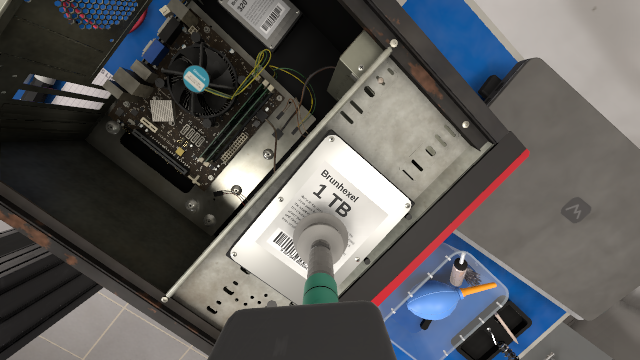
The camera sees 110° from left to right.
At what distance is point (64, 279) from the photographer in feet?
1.273

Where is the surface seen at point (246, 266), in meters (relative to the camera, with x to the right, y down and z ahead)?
(-0.067, 0.078, 0.207)

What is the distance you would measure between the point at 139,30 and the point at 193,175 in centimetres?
22.2

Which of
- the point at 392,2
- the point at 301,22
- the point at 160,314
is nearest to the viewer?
the point at 392,2

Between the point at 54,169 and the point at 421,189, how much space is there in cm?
42.1

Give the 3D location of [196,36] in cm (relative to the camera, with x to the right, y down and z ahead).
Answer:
(-15.6, -18.1, 28.8)

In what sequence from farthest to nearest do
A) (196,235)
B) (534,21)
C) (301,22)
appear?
(534,21) → (196,235) → (301,22)

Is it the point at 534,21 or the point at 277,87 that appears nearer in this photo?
the point at 277,87

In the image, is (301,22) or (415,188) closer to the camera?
(415,188)

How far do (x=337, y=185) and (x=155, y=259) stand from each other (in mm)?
246

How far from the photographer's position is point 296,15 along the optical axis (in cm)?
32.6

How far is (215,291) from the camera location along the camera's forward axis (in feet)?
0.781

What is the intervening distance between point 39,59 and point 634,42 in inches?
30.52

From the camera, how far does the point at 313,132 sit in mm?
206

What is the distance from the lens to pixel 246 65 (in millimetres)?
328

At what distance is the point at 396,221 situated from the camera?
0.206m

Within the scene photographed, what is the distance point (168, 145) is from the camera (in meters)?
0.343

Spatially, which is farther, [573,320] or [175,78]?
[573,320]

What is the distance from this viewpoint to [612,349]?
1169mm

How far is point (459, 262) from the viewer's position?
0.370 m

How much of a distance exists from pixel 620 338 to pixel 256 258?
79.24 inches

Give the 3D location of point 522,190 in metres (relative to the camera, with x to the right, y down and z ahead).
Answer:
(0.312, 0.016, 0.352)

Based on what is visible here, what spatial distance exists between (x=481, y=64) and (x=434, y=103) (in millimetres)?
247
